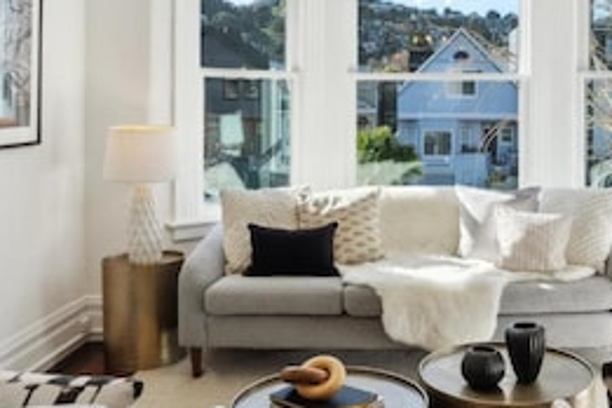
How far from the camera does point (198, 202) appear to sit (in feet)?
16.1

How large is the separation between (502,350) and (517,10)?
264cm

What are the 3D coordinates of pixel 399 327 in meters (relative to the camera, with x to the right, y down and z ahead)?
(0.44, 0.56, 3.77)

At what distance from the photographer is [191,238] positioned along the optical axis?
485 cm

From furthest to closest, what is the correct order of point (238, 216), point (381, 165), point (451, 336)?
point (381, 165) > point (238, 216) > point (451, 336)

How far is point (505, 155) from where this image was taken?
5043mm

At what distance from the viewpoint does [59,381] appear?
2.00 meters

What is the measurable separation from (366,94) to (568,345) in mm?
2127

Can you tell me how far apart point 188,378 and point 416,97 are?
2.17 meters

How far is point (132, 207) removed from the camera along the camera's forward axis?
4.29 m

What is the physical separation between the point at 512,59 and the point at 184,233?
88.9 inches

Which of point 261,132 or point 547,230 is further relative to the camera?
point 261,132

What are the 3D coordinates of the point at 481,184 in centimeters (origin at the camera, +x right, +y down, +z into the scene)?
(113, -12, 508)

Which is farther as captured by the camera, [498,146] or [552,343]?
[498,146]

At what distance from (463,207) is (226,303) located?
1.46 m

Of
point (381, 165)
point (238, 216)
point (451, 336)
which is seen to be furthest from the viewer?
point (381, 165)

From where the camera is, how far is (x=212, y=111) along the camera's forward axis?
493 cm

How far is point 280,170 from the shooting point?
518 centimetres

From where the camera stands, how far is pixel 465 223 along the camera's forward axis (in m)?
4.56

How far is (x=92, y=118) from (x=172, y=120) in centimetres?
42

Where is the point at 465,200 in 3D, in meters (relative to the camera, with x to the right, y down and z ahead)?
(0.92, -0.02, 4.59)

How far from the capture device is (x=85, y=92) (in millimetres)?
4700
